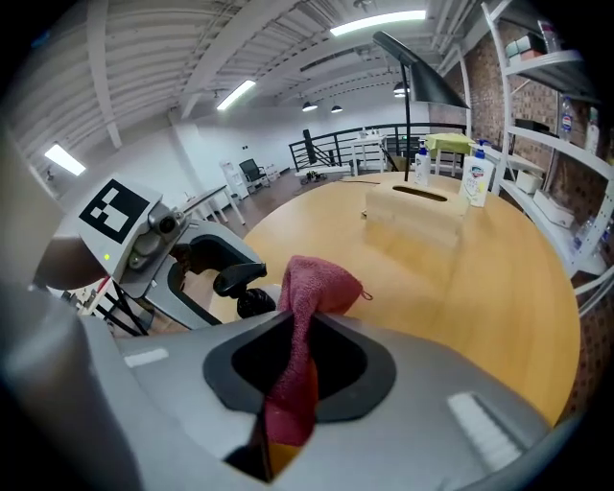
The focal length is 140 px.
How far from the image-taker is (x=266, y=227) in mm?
521

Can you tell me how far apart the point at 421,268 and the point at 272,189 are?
12.754 feet

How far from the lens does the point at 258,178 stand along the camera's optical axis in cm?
381.6

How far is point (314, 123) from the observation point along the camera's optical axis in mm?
4683

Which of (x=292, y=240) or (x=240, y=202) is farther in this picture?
(x=240, y=202)

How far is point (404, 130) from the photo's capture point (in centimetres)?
275.0

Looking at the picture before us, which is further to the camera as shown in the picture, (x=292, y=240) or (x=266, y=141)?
(x=266, y=141)

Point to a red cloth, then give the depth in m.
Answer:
(312, 293), 0.109 m

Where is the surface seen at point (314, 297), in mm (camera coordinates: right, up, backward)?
(7, -44, -108)

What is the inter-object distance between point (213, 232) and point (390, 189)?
384mm

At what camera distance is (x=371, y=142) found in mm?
2037

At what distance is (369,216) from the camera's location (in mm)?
380

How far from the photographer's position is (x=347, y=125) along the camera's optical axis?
13.698 feet

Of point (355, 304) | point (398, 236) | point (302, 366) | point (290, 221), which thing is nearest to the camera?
point (302, 366)

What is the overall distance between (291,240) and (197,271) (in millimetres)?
274

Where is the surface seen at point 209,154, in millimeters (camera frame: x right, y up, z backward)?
(-2436, 2204, -2959)

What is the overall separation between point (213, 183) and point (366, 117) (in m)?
5.180

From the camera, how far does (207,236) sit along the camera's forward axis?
0.150 metres
